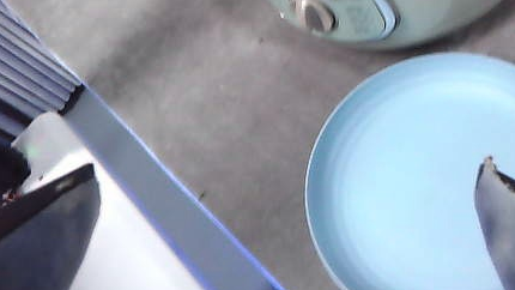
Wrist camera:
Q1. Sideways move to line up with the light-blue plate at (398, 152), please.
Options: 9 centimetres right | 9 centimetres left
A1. 9 centimetres right

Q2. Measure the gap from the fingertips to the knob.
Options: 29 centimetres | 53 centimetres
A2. 29 centimetres

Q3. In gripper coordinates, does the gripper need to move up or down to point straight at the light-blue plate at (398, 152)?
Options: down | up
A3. down

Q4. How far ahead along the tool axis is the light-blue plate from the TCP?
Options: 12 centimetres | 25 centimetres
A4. 25 centimetres

